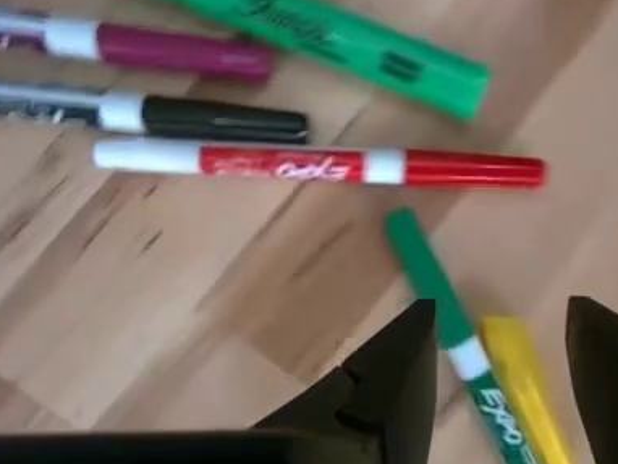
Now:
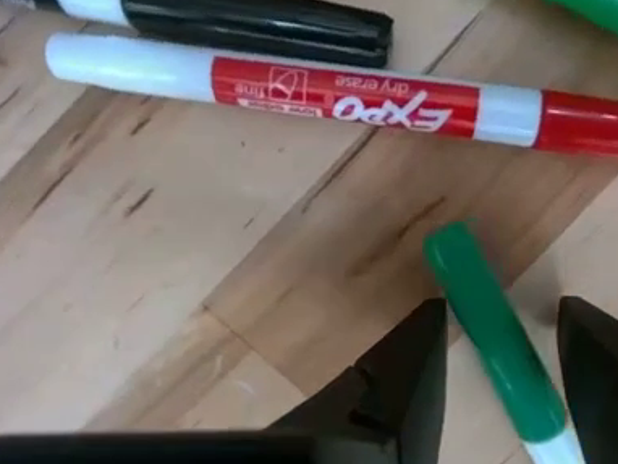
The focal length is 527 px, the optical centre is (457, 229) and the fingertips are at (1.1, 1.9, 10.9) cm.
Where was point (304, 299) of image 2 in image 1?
[266, 295]
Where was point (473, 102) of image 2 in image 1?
[363, 160]
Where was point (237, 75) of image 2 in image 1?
[215, 156]
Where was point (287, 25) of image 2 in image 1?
[245, 124]
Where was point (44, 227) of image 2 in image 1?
[88, 265]
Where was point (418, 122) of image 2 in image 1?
[330, 175]
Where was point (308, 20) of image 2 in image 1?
[257, 120]
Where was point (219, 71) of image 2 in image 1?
[204, 155]
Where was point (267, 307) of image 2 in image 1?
[240, 304]
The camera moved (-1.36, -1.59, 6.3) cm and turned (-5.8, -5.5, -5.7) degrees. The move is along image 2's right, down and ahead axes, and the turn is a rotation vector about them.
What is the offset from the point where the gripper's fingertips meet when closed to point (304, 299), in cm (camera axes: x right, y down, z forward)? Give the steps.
Match in image 1: (266, 295)
Lens distortion: small
Without the rotation = (266, 295) rotated by (5.8, 5.5, 5.7) degrees = (320, 224)
Parallax in y = 224 - 299 = -75 px
Pixels from centre = 224 - 229 = -5 px
Depth = (focal length · move down - pixels from centre · move ahead) / parallax = (527 · (-1.59) - (-5) · 6.3) / (-75) = (-837.93 - (-31.5)) / (-75) = -806.43 / (-75) = 10.8 cm
Right of the camera = (x - centre x) · depth / focal length = (304 - 457) · 10.8 / 527 = -3.1 cm
Down from the camera = (y - centre y) · depth / focal length = (299 - 229) · 10.8 / 527 = 1.4 cm
From the fingertips = (right, down, depth) - fingertips = (-3.1, 1.4, 10.8) - (1.1, 1.9, 10.9) = (-4.2, -0.5, -0.1) cm
Between the fingers? maybe
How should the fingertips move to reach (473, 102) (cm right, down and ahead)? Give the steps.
Match in image 1: (363, 160)
Lens distortion: small
Without the rotation = (363, 160) rotated by (5.8, 5.5, 5.7) degrees = (423, 99)
Parallax in x = 423 - 473 = -50 px
Pixels from centre = 423 - 457 = -34 px
Depth = (focal length · move right - pixels from centre · move ahead) / parallax = (527 · (-1.36) - (-34) · 6.3) / (-50) = (-716.72 - (-214.2)) / (-50) = -502.52 / (-50) = 10.1 cm
Right of the camera = (x - centre x) · depth / focal length = (473 - 457) · 10.1 / 527 = 0.3 cm
Down from the camera = (y - centre y) · depth / focal length = (102 - 229) · 10.1 / 527 = -2.4 cm
From the fingertips = (right, down, depth) - fingertips = (0.3, -2.4, 10.1) - (1.1, 1.9, 10.9) = (-0.8, -4.3, -0.8) cm
Between the fingers? no
